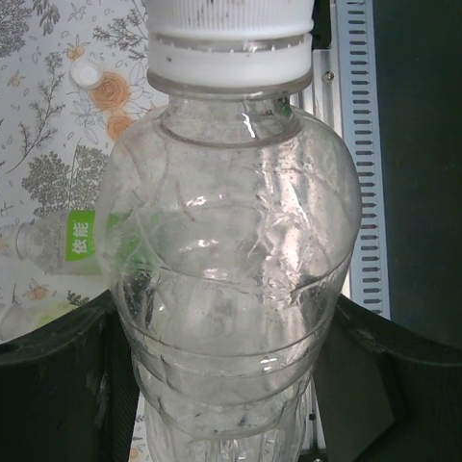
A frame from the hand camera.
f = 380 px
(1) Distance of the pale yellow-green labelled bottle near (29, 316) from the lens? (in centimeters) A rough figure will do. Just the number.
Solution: 32
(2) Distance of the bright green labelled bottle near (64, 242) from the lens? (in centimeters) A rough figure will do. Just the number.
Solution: 32
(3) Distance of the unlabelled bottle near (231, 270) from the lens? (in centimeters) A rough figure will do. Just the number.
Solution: 7
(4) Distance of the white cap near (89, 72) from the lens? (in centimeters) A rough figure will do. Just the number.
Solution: 38
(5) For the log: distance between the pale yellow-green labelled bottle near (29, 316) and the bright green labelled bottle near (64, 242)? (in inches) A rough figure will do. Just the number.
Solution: 3
